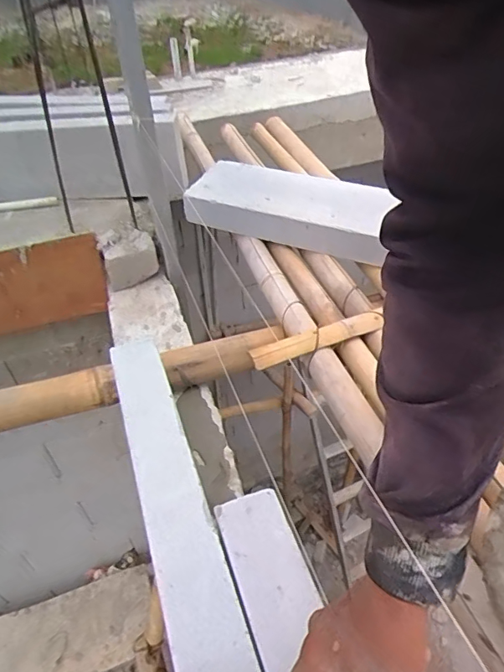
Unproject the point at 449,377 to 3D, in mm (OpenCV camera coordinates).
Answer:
(119, 25, 289)

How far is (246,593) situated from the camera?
1.567 feet

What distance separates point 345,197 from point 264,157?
21.92 inches

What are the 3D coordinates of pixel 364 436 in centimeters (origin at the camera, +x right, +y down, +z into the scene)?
(17.6, 15.7, 74.5)

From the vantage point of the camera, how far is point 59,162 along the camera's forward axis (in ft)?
3.526

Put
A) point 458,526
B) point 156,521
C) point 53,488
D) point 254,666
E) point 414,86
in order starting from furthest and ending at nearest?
point 53,488 → point 156,521 → point 254,666 → point 458,526 → point 414,86

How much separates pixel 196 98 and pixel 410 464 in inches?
81.46

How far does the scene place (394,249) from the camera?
310 millimetres

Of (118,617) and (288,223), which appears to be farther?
(118,617)

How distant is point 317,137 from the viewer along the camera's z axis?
2020mm

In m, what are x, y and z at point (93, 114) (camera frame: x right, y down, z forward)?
(-0.450, -0.628, 1.353)

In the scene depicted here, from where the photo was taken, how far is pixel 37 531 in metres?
1.858

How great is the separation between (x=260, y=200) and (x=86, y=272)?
51.2 cm

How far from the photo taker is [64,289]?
4.113ft

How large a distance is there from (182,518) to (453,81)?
1.594 feet

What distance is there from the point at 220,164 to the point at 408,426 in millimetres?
1065

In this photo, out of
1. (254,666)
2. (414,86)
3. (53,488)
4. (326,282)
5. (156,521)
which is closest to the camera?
(414,86)

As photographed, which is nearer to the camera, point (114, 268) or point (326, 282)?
point (326, 282)

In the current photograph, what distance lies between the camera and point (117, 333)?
1089 mm

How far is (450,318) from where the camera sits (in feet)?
0.909

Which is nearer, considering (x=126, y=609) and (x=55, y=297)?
(x=55, y=297)

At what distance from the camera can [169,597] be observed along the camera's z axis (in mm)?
477

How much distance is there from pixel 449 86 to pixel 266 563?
0.457 m
